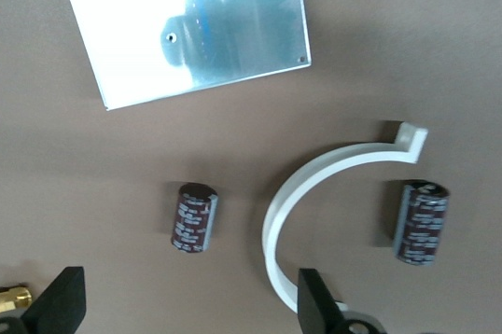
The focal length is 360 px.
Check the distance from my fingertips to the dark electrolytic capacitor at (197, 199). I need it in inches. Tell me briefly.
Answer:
Estimated at 4.1in.
